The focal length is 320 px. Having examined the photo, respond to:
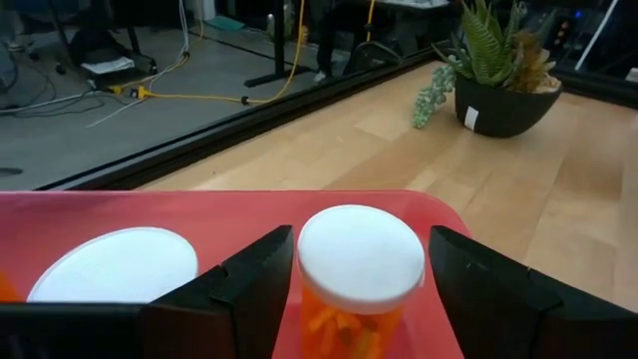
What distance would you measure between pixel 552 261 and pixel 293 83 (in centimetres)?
264.6

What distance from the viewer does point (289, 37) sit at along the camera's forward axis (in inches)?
118.79

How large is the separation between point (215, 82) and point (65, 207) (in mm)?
2724

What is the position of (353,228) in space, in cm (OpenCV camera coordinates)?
(1.1, 1.6, 11.2)

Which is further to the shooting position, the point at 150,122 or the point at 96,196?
the point at 150,122

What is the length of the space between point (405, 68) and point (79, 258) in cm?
50.5

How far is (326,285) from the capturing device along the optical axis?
9.4cm

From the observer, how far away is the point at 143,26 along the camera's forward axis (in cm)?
310.0

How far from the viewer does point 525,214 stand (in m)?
0.241

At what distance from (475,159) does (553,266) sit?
0.421 feet

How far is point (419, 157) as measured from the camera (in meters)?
0.300

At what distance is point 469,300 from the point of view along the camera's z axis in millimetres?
79

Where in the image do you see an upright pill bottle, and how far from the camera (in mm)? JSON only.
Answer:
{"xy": [360, 269], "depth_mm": 99}

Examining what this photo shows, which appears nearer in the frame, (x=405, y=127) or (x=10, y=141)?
(x=405, y=127)

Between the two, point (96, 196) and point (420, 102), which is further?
point (420, 102)

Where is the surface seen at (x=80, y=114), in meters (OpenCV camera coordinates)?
(-1.505, -0.428, 1.989)

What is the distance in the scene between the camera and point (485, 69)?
299 millimetres

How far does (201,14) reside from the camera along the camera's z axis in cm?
379.4
